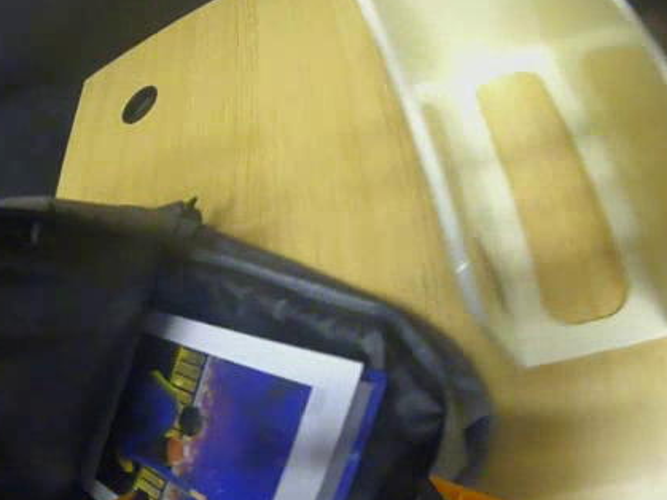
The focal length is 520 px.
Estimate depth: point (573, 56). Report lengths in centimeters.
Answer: about 27.7 cm
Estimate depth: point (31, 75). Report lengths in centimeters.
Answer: about 58.8 cm
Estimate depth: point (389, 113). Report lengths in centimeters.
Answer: about 35.8 cm
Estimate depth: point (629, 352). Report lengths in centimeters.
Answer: about 21.9 cm
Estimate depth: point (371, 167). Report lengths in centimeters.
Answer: about 34.7 cm
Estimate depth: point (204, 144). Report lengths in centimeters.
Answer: about 44.8 cm
